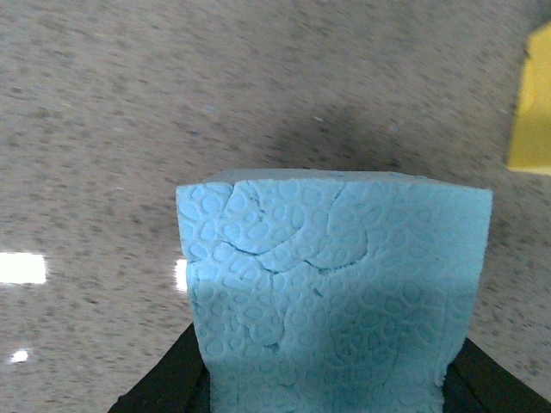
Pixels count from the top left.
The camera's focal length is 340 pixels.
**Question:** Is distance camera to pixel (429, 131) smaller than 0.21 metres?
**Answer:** yes

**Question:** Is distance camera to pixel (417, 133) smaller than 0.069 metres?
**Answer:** no

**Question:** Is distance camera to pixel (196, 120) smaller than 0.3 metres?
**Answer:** yes

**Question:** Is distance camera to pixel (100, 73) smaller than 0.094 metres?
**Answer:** no

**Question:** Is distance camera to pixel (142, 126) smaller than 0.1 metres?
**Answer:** no

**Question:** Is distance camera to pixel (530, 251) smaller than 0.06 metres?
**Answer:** no

